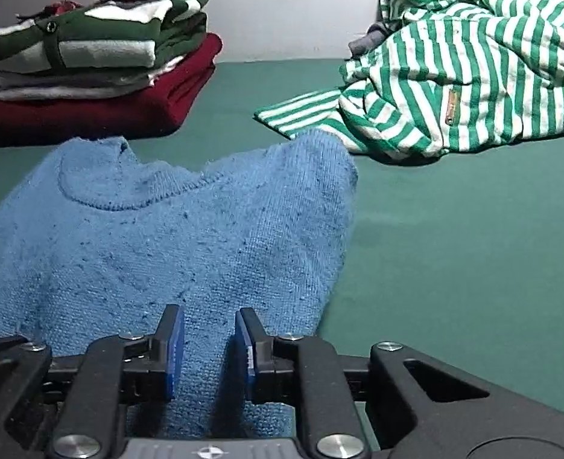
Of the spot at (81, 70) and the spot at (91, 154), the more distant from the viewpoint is the spot at (81, 70).
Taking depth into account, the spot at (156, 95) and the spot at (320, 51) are 0.271 metres apart.
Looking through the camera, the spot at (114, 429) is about 0.059 metres away.
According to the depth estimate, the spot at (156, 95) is 0.407 metres from the camera.
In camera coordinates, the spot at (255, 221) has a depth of 0.200 metres.
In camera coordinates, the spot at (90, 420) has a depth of 0.060 metres.
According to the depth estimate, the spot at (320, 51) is 0.578 metres from the camera.
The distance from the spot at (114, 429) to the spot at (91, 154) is 0.248 metres.
